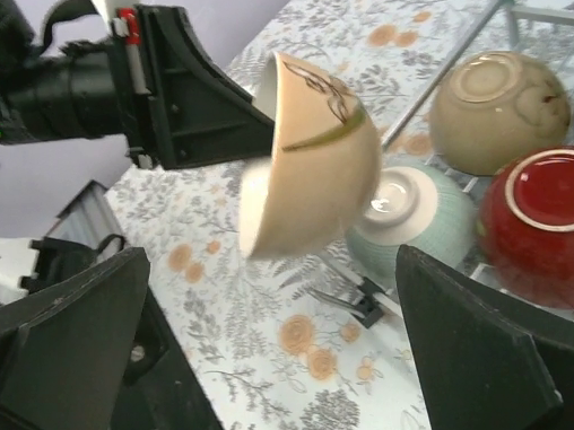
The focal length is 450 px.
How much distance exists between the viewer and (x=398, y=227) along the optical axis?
338mm

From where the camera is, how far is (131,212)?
69.2 cm

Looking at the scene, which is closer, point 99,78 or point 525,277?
point 99,78

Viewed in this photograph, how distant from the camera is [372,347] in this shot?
40.1 centimetres

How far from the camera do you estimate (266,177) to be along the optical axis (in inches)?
11.49

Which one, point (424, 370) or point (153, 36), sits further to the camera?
point (153, 36)

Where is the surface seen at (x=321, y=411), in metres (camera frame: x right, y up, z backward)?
(0.030, -0.173, -0.396)

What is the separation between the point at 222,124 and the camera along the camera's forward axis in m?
0.279

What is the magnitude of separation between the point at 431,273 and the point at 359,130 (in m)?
0.108

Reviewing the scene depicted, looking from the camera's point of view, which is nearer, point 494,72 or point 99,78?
point 99,78

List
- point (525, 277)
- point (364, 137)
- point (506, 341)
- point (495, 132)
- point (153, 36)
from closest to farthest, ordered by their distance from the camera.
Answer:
point (506, 341)
point (364, 137)
point (153, 36)
point (525, 277)
point (495, 132)

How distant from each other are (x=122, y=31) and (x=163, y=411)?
39.7 centimetres

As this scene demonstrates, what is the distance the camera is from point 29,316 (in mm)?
86

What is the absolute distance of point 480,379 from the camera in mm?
90

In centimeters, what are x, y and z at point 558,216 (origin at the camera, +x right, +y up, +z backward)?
(16.4, -0.1, -27.1)

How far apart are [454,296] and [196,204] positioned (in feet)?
1.791

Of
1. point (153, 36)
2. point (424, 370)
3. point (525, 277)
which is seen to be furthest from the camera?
point (525, 277)

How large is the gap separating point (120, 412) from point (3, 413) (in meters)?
0.498

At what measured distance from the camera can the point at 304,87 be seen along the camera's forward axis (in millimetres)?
203

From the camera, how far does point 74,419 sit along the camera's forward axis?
96 millimetres

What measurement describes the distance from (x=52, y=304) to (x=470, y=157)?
34.3 centimetres

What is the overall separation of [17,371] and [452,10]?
1.998ft

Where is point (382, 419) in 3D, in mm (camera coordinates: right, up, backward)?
(78, -167, -369)
